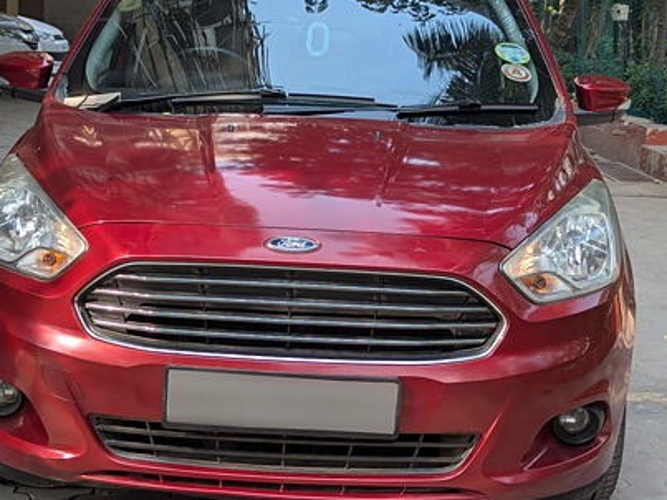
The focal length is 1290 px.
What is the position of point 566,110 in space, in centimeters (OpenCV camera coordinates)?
(78, -47, 434)

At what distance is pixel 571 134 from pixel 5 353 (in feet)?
6.20

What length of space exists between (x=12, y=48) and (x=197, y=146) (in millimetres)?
15153

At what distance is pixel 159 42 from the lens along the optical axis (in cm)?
453

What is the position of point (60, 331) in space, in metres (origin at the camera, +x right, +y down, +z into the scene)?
(-0.68, 0.20, 3.20)

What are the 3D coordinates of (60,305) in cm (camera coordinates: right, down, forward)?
(-68, 14, 322)

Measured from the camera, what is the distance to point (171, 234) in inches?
127

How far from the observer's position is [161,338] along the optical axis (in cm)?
318

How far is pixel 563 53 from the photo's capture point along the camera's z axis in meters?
16.4

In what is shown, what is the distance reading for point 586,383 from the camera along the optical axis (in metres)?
3.35

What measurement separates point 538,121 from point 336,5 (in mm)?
935

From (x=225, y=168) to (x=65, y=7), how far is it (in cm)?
2485

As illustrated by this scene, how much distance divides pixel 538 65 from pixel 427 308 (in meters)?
1.67

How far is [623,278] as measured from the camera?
3.63m

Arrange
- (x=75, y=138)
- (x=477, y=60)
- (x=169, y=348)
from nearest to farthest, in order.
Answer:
(x=169, y=348)
(x=75, y=138)
(x=477, y=60)

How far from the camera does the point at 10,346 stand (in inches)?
128

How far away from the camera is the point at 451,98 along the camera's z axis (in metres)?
4.33

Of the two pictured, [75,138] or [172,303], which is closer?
[172,303]

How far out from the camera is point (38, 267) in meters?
3.31

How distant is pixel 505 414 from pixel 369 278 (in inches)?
18.6

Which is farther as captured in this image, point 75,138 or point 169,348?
point 75,138

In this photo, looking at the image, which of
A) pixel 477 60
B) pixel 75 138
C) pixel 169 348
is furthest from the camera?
pixel 477 60

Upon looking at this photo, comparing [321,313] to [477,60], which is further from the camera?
[477,60]
